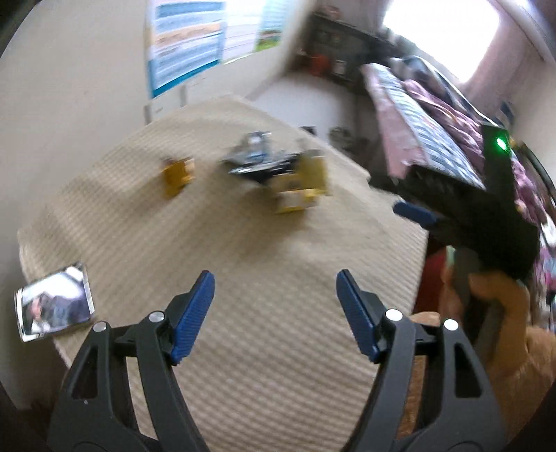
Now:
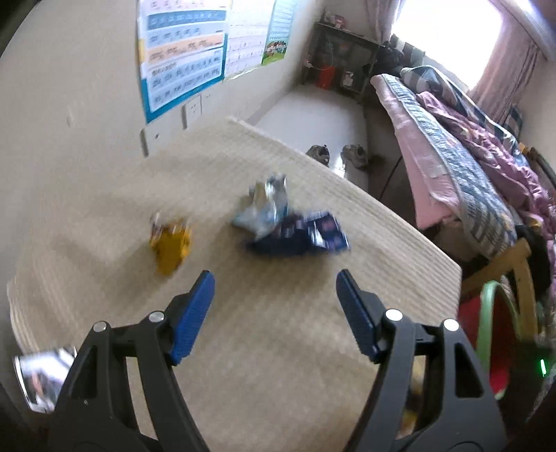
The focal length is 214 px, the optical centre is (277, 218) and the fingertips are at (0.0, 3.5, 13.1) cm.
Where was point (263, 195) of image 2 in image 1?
[250, 142]
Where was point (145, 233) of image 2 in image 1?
[155, 170]
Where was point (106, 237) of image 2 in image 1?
[121, 175]
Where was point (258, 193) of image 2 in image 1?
[246, 141]
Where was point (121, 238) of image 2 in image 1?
[135, 174]
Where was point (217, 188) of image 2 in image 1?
[215, 140]
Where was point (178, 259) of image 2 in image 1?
[182, 185]
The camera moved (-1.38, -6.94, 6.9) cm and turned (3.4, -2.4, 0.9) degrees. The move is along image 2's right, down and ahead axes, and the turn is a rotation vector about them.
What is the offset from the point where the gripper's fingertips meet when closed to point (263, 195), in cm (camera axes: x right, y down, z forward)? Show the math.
Same point in image 1: (250, 142)
Lens distortion: too large to triangulate
Depth ≈ 24.0 cm
Right of the camera = (x - centre x) * depth / focal length = (263 - 277) * 24.0 / 214 = -1.6 cm
Down from the camera = (y - centre y) * depth / focal length = (195 - 218) * 24.0 / 214 = -2.6 cm
Offset = (right, down, depth) - fingertips = (-1.6, -2.6, 24.0) - (0.0, 3.5, 13.1) = (-1.6, -6.1, 10.9) cm
Between the fingers? no
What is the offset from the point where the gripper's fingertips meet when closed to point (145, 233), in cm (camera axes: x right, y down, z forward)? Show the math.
Same point in image 1: (155, 170)
Lens distortion: too large to triangulate
Depth ≈ 21.6 cm
Right of the camera ≈ -15.5 cm
Down from the camera ≈ 1.8 cm
Offset = (right, down, depth) - fingertips = (-15.5, 1.8, 21.6) - (0.0, 3.5, 13.1) = (-15.5, -1.7, 8.5) cm
Between the fingers? no
